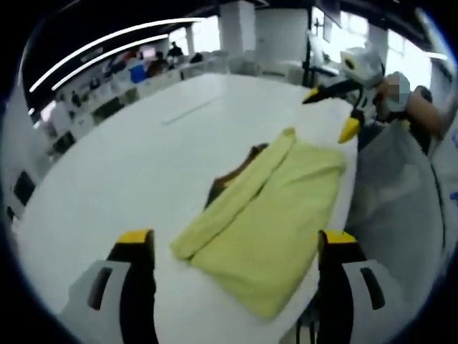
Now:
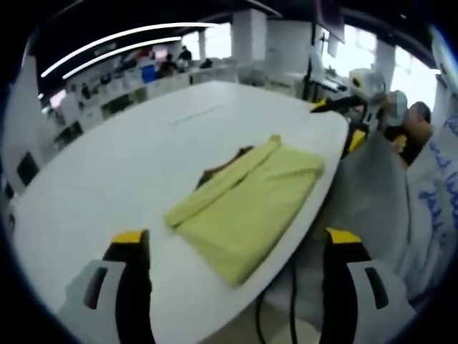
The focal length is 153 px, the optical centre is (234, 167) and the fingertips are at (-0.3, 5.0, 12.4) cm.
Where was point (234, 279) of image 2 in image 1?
[267, 314]
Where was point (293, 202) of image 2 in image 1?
[323, 209]
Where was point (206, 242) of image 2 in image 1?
[228, 274]
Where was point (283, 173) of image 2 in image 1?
[306, 174]
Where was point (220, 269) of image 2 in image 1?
[248, 303]
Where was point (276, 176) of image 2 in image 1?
[300, 179]
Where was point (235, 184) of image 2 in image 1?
[256, 193]
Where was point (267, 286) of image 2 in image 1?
[302, 313]
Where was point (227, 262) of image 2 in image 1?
[256, 296]
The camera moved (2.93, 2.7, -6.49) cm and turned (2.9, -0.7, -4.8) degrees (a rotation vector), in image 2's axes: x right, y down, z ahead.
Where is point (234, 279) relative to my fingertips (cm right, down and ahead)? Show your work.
Same point in image 1: (267, 314)
Lens distortion: too large to triangulate
Depth by eye: about 17.3 cm
Right of the camera: about -0.1 cm
Down from the camera: about 15.8 cm
Offset = (right, down, depth) - fingertips = (-0.1, 15.8, 17.3) - (-0.3, 5.0, 12.4) = (0.2, 10.8, 4.9) cm
Is that point where the fingertips would close? no
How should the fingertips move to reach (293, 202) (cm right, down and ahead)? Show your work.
Same point in image 1: (323, 209)
Lens distortion: too large to triangulate
Depth by eye: about 27.7 cm
Right of the camera: about 11.6 cm
Down from the camera: about 6.8 cm
Offset = (right, down, depth) - fingertips = (11.6, 6.8, 27.7) - (-0.3, 5.0, 12.4) = (11.9, 1.8, 15.3) cm
Is that point where the fingertips would close? no
